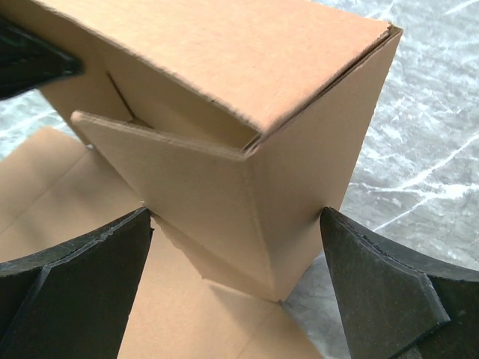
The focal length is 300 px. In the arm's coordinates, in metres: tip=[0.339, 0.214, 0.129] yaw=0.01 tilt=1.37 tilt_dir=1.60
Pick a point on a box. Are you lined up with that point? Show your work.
Box: pixel (258, 108)
Spot straight below the gripper: (234, 214)
Error right in the image ~ 0.018 m
Error up in the image ~ -0.005 m (measured in the arm's xy plane; from this camera angle, the point appears above the landing spot)
Image right, in the arm's axes = (cos(yaw), sin(yaw)) = (cos(0.01), sin(0.01)) = (1.000, 0.010)
Image up, in the arm's axes = (-sin(yaw), cos(yaw)) = (-0.010, 1.000)
Move = error right * image right + error up * image up = 0.018 * (1.000, 0.010) + (-0.005) * (-0.010, 1.000) = (0.018, -0.005) m
Goal = tip + move = (0.339, 0.214) + (0.018, -0.005) = (0.357, 0.209) m
Distance to move = sqrt(0.018**2 + (-0.005)**2) = 0.019 m
Lined up (within 0.02 m)? 0.019 < 0.02, so yes
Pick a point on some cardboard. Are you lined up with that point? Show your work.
Cardboard: pixel (185, 317)
Spot straight below the gripper: (234, 214)
Error right in the image ~ -0.055 m
Error up in the image ~ -0.042 m
Image right, in the arm's axes = (cos(yaw), sin(yaw)) = (cos(0.01), sin(0.01)) = (1.000, 0.010)
Image up, in the arm's axes = (-sin(yaw), cos(yaw)) = (-0.010, 1.000)
Move = error right * image right + error up * image up = -0.055 * (1.000, 0.010) + (-0.042) * (-0.010, 1.000) = (-0.055, -0.043) m
Goal = tip + move = (0.339, 0.214) + (-0.055, -0.043) = (0.284, 0.171) m
Distance to move = sqrt((-0.055)**2 + (-0.043)**2) = 0.070 m
Lined up (within 0.02 m)? 0.070 >= 0.02, so no
